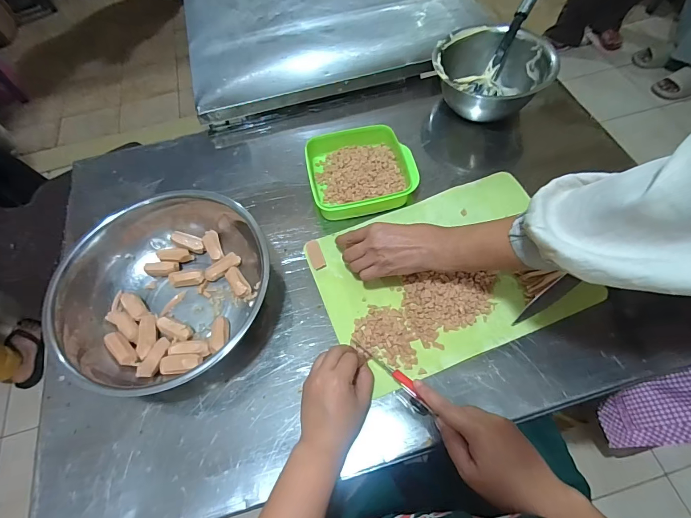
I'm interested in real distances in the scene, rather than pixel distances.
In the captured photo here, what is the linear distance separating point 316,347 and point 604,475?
1.005 metres

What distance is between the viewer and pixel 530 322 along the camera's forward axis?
0.447 m

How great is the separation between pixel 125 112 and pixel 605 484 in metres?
2.292

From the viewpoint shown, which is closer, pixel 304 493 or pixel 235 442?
pixel 304 493

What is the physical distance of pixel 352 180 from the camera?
551 mm

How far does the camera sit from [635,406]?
0.540 metres

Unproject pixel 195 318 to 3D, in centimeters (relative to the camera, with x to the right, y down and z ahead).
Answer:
(-20.2, 8.0, 48.0)

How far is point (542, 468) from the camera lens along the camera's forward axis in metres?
0.315

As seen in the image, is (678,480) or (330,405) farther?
(678,480)

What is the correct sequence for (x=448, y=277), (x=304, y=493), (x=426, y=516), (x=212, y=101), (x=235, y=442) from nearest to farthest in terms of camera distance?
1. (x=426, y=516)
2. (x=304, y=493)
3. (x=235, y=442)
4. (x=448, y=277)
5. (x=212, y=101)

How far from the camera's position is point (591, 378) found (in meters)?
0.417

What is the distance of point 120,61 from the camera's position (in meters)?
2.040

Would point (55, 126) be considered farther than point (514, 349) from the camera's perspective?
Yes

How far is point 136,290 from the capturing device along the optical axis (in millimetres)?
498

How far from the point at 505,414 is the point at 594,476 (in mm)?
858

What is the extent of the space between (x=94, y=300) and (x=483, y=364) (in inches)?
19.60

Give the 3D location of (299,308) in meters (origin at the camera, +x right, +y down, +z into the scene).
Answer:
(-0.062, 0.067, 0.484)

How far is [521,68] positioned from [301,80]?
1.287ft

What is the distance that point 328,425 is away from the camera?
0.360 m

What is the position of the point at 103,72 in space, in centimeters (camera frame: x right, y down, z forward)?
(-134.4, -103.7, 198.5)

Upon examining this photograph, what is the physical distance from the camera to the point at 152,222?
1.684 ft

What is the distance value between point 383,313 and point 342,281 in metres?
0.073

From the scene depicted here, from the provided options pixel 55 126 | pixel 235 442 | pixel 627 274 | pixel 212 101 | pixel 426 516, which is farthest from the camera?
pixel 55 126
